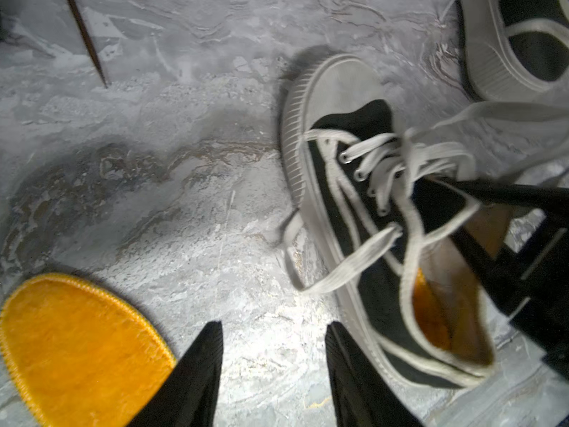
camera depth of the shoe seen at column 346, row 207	0.173 m
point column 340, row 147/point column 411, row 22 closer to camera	point column 340, row 147
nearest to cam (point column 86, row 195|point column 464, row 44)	point column 86, row 195
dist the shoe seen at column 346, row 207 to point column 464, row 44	0.235 m
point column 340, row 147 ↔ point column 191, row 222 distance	0.124 m
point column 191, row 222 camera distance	0.178 m
